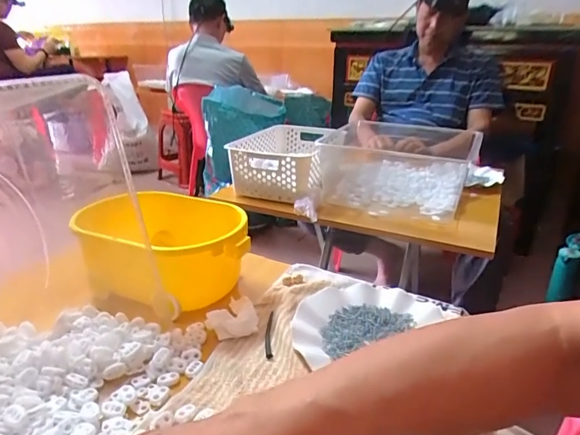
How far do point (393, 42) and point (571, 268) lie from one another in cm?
117.7

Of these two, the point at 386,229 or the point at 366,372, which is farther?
the point at 386,229

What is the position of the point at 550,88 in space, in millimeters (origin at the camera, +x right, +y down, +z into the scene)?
(1080, -534, 1768)

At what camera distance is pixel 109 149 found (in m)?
2.73

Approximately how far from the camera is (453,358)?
0.967ft

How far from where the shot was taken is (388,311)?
1.763 ft

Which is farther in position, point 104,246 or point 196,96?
point 196,96

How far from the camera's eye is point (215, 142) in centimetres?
170.4

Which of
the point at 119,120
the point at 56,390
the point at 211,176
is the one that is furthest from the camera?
the point at 119,120

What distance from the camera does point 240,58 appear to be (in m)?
1.88

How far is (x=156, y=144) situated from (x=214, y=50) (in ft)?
3.62

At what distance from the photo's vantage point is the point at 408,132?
1.41 meters

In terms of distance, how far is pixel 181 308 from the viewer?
1.734 feet

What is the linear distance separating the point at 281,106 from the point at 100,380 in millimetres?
1565

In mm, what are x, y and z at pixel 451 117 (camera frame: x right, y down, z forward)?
(577, -360, 1528)

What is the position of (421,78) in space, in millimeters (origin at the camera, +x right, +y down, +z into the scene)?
(495, -523, 1606)

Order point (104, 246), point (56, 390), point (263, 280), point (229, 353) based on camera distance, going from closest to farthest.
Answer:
1. point (56, 390)
2. point (229, 353)
3. point (104, 246)
4. point (263, 280)

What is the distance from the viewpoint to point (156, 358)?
449mm

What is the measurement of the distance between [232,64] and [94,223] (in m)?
1.53

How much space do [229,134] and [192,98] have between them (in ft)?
1.28

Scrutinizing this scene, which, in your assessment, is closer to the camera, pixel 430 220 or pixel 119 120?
pixel 430 220

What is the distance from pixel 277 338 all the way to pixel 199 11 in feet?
5.55

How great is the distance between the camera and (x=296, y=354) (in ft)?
1.49
